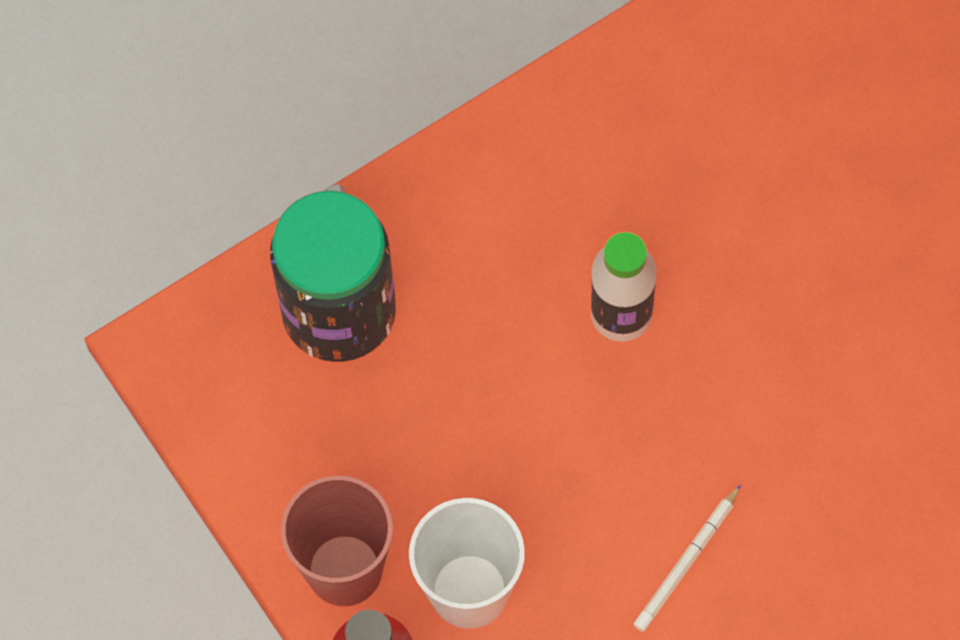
Compare the depth of pixel column 341, row 173 and the jar at column 333, row 276; which is closer to the camera? Answer in JSON.
Answer: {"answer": "jar at column 333, row 276"}
Depth estimate for the cup at column 338, row 538, please. Give it in m. Answer in JSON.
Answer: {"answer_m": 2.44}
Need depth of the pencil at column 686, row 561 from the camera. Give it in m. Answer in JSON.
Answer: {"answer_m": 2.42}
Let me know the depth of the bottle at column 623, row 288. Give it in m. Answer in JSON.
Answer: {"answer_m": 2.41}
Camera distance of pixel column 296, row 542? Give it in m. Answer in JSON.
Answer: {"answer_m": 2.38}
How far is the bottle at column 623, row 288 located from the cup at column 338, row 538? Give it in m. Answer in JSON.
Answer: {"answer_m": 0.27}
